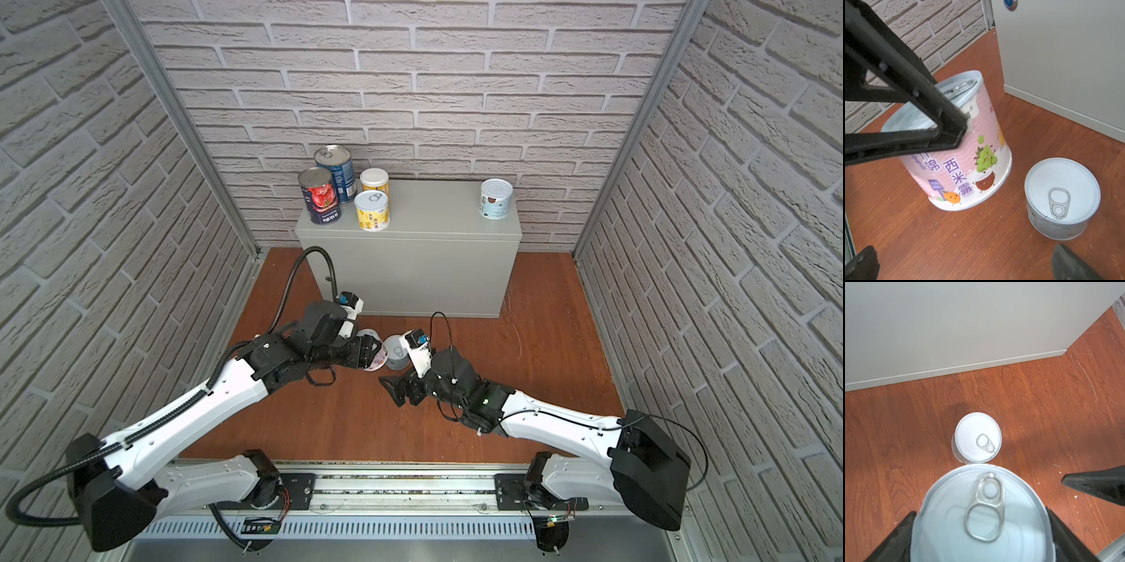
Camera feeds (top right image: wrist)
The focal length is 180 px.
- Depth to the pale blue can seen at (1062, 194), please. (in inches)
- 7.9 inches.
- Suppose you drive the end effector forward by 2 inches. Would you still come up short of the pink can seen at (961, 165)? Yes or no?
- No.
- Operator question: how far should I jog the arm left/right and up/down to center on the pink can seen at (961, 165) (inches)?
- Right 0.0 inches and up 1.2 inches.
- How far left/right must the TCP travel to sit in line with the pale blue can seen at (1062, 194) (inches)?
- Right 4.3 inches.
